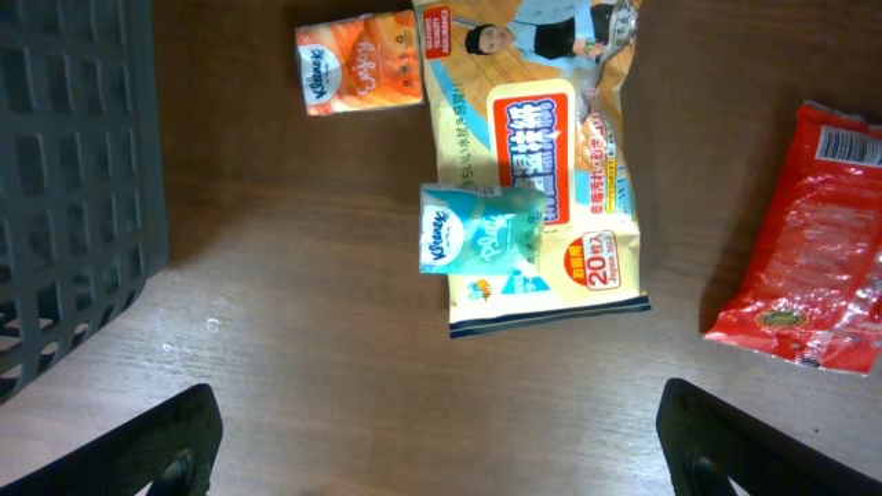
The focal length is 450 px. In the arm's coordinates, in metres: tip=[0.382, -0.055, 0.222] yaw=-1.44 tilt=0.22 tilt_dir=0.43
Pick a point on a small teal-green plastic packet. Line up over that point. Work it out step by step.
Small teal-green plastic packet: at (483, 222)
Where the gripper would land: (460, 235)
Gap right in the picture: about 0.013 m
Gap up in the picture: about 0.007 m
Picture right, in the arm's axes = (cos(yaw), sin(yaw)) = (cos(-1.44), sin(-1.44)) = (0.130, -0.991)
Picture up, in the arm's axes = (-sin(yaw), cos(yaw)) = (0.991, 0.130)
Move = gap right * picture right + gap up * picture up = 0.013 * (0.130, -0.991) + 0.007 * (0.991, 0.130) = (0.009, -0.012) m
New position = tip + move = (0.382, -0.055) + (0.009, -0.012) = (0.391, -0.067) m
Distance to move = sqrt(0.009^2 + (-0.012)^2) = 0.015 m
Lined up before moving (within 0.02 m)? 0.015 < 0.02, so yes
